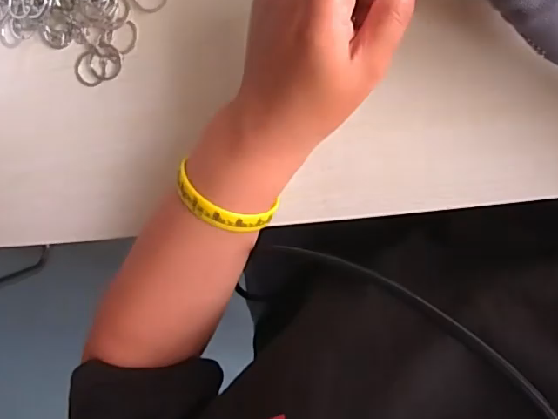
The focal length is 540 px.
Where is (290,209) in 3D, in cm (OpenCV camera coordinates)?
(0.8, 0.0, 34.6)

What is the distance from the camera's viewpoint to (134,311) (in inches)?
12.83

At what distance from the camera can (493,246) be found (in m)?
0.332

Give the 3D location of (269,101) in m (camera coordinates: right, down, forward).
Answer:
(-0.005, -0.053, 0.259)

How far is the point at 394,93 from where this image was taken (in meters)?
0.306

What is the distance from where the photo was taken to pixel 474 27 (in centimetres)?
27.9

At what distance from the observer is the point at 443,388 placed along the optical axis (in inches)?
9.18

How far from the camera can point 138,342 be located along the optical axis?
0.328 metres

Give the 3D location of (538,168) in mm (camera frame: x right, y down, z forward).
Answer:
(161, -25, 306)

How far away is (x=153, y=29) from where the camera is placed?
33.3 centimetres

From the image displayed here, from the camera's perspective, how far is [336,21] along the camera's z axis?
0.224 meters

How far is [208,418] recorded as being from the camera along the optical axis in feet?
0.894
